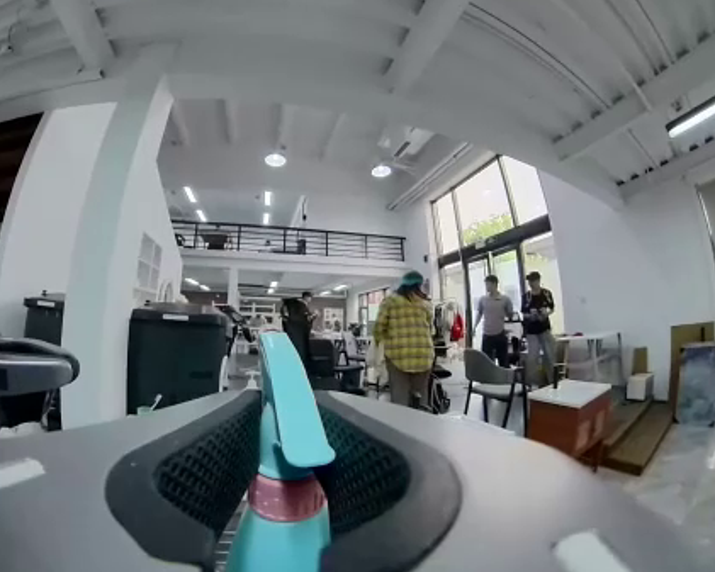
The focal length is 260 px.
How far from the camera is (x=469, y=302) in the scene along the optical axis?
6.377m

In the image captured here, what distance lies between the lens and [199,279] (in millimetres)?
6742

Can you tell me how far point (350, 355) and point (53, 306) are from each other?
153.16 inches

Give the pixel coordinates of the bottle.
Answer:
(272, 555)

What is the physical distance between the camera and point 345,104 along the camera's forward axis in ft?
4.685

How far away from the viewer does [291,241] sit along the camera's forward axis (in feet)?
23.721

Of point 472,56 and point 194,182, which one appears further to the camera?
point 194,182

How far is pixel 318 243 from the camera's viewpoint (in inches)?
291.12

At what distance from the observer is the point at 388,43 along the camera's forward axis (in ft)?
3.986

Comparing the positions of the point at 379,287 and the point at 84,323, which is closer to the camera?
the point at 84,323

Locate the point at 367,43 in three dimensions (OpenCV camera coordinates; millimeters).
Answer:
(155, -1445, 1199)

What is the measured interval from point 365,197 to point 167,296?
654.1cm

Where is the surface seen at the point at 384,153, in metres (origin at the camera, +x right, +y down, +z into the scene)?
(0.944, -3.871, 7.172)

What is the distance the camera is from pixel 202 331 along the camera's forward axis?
1.185 meters

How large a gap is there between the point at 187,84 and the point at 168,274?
3.429 metres

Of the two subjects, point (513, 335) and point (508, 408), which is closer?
point (508, 408)

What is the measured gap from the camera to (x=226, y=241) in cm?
645.0

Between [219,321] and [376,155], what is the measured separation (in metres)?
7.393
